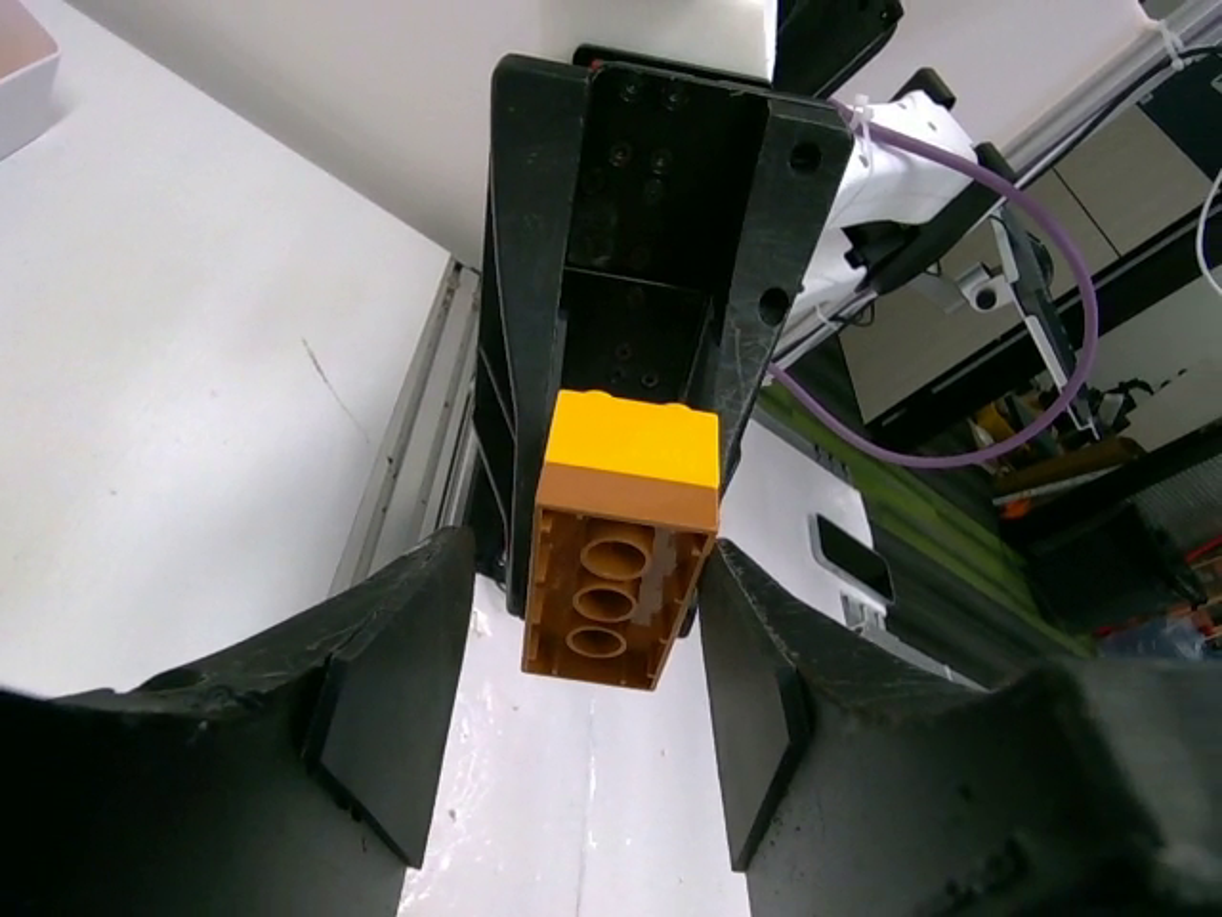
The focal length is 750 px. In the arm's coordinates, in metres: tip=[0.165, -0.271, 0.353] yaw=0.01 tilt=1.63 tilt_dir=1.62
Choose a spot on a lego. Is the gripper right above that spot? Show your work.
Lego: pixel (631, 482)
Going straight down, the gripper lands at: (580, 549)
Gap right in the image ≈ -0.004 m
Gap up in the image ≈ 0.000 m
Image right, in the arm's axes = (cos(yaw), sin(yaw)) = (cos(0.01), sin(0.01)) = (1.000, 0.010)
Image up, in the arm's axes = (-sin(yaw), cos(yaw)) = (-0.010, 1.000)
Move = gap right × image right + gap up × image up = -0.004 × (1.000, 0.010) + 0.000 × (-0.010, 1.000) = (-0.004, 0.000) m
New position = tip + move = (0.165, -0.271) + (-0.004, 0.000) = (0.161, -0.271) m
Length of the move = √((-0.004)² + 0.000²) = 0.004 m
Lined up (within 0.02 m)? 0.004 < 0.02, so yes
